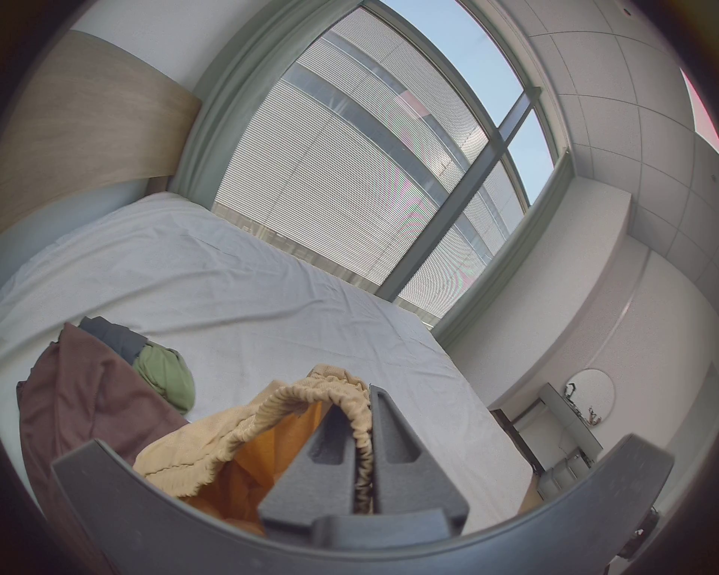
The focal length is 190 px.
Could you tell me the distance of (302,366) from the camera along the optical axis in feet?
1.554

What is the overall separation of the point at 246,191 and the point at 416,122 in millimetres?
1155

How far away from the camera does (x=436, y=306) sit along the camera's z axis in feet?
5.841

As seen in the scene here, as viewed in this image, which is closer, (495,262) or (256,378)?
(256,378)

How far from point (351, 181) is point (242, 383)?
3.816 ft

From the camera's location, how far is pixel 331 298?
922 mm

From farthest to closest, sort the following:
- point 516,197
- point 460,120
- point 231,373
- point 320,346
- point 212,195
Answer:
point 516,197, point 460,120, point 212,195, point 320,346, point 231,373

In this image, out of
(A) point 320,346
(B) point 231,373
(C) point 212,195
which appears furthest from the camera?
(C) point 212,195

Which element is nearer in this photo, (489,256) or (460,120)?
(460,120)

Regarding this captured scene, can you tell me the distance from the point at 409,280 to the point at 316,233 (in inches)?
31.54

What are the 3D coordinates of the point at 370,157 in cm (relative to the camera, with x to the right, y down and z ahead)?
(7.5, -81.1, 105.5)

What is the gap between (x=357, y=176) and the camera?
1095mm

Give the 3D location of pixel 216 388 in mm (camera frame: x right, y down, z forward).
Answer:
(-269, 189, 289)

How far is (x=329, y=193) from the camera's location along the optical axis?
109.7 centimetres

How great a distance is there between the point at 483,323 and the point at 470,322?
0.540 feet

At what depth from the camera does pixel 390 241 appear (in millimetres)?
1408

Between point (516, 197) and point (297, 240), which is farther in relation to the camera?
point (516, 197)

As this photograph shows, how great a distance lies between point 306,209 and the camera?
1105 mm

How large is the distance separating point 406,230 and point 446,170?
569 millimetres

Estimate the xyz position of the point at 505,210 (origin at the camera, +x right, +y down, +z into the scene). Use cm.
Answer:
(139.6, -73.6, 148.8)

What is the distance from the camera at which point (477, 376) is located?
165.4 centimetres

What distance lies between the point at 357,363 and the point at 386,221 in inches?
40.17

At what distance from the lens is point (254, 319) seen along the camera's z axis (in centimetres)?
49.5
